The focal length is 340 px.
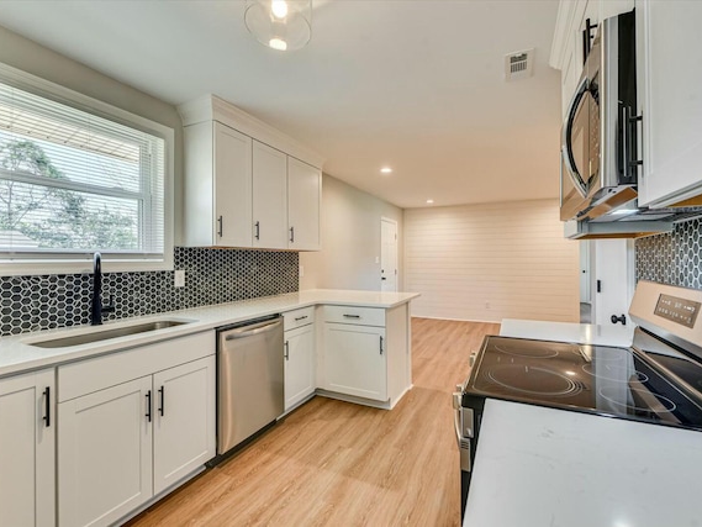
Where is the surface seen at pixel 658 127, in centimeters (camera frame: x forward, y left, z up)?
(64, -59, 26)

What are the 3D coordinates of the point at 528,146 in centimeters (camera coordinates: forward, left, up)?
(327, -174, 115)

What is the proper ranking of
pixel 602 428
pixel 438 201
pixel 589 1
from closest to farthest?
pixel 602 428 < pixel 589 1 < pixel 438 201

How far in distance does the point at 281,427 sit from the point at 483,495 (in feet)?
7.60

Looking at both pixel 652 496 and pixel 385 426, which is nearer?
pixel 652 496

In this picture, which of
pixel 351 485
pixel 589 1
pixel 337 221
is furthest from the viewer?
pixel 337 221

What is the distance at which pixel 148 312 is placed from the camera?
7.46 ft

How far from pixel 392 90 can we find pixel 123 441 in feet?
8.04

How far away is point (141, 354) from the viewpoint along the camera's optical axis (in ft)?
5.35

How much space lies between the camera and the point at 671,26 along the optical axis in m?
0.59

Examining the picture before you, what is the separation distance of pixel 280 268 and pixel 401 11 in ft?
8.46

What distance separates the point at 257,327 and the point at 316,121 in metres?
1.67

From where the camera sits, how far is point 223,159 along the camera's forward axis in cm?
247

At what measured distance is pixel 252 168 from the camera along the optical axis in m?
2.71

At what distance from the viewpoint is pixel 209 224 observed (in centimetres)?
241

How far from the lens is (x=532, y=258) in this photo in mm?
6180

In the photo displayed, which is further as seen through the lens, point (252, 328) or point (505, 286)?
point (505, 286)

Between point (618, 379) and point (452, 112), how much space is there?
2.13m

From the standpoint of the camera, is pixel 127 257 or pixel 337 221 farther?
pixel 337 221

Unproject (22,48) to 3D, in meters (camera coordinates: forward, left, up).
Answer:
(1.74, 1.65, 1.08)

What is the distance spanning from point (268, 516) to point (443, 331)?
179 inches

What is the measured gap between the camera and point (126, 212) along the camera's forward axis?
7.29 ft

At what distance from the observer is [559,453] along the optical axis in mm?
630
